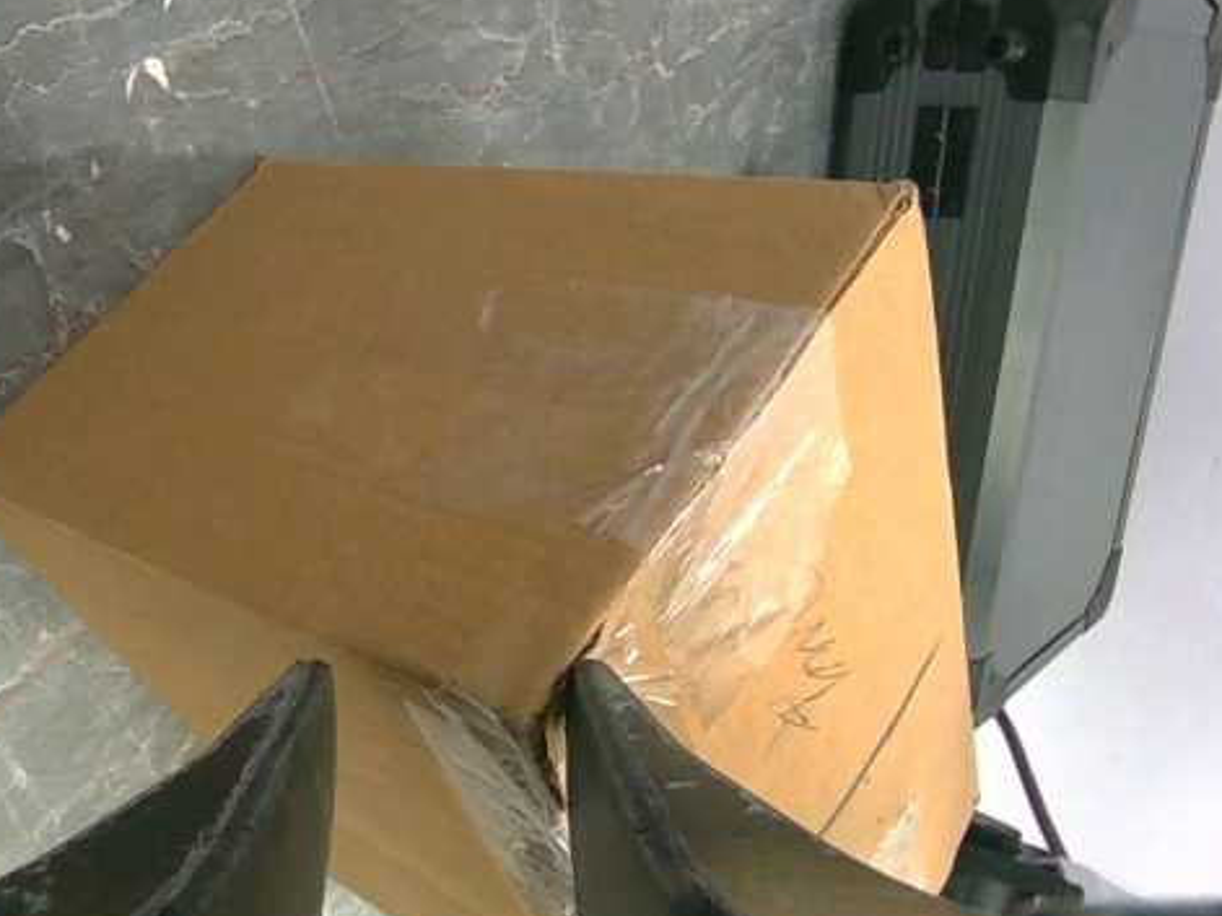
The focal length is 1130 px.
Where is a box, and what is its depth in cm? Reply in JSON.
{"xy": [491, 424], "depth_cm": 16.9}
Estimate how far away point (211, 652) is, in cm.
20.0
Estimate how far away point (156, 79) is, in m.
0.25
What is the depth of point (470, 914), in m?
0.21
